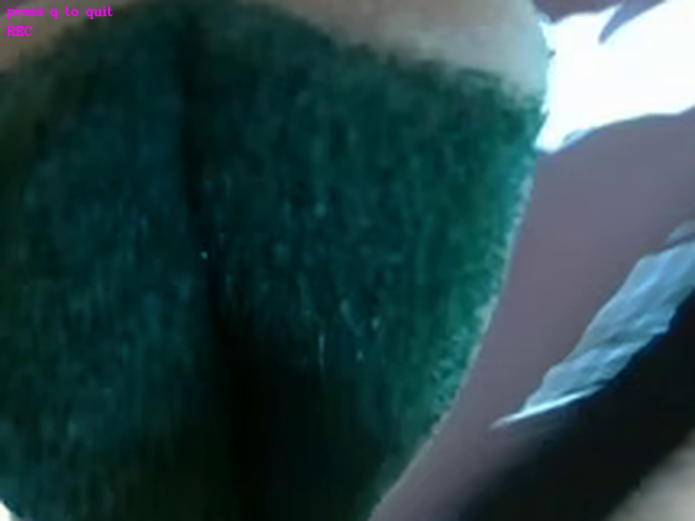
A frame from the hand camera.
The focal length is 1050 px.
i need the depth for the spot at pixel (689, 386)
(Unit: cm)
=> 24.2 cm
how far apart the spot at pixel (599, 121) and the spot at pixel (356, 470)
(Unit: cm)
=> 16.2 cm
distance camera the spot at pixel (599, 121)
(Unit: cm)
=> 22.1 cm
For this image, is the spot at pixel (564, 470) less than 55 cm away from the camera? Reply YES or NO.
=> YES
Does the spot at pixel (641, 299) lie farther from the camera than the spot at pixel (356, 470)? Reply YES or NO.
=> YES
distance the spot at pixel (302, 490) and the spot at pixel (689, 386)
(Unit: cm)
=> 18.7 cm
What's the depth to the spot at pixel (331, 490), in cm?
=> 7.3 cm
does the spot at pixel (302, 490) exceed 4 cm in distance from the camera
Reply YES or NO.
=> YES
